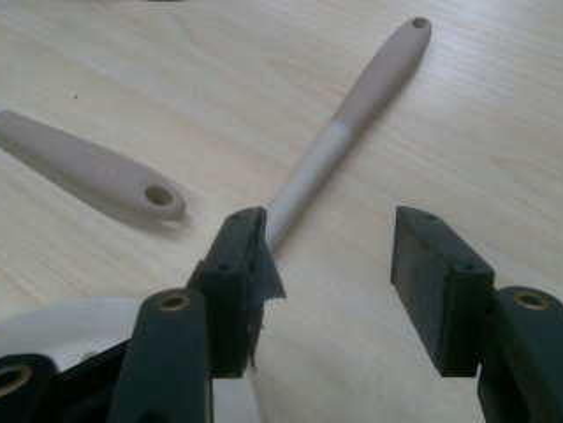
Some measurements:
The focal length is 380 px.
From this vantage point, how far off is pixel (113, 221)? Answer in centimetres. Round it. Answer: 19
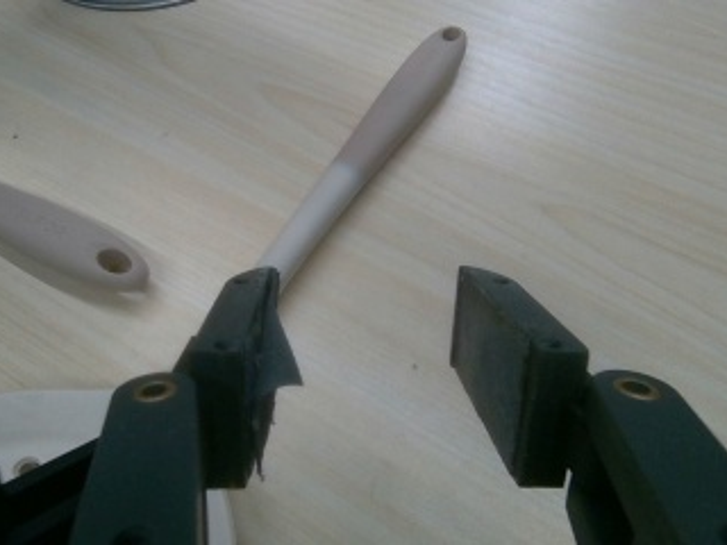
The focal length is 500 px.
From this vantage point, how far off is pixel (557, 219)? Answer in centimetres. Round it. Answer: 21
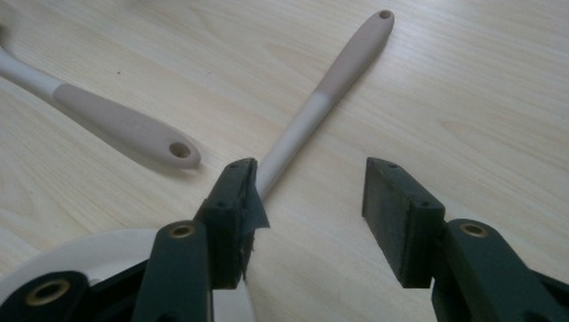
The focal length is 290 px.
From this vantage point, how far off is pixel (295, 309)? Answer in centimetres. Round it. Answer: 14
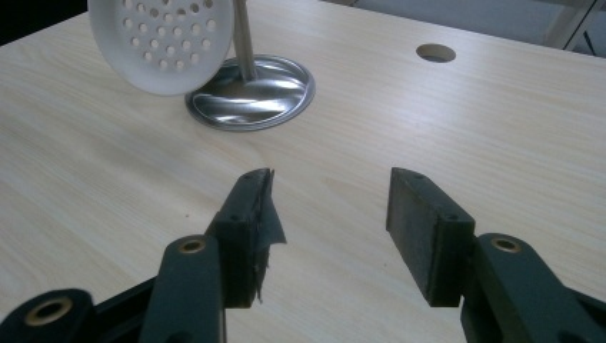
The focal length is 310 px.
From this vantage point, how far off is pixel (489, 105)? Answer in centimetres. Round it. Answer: 32
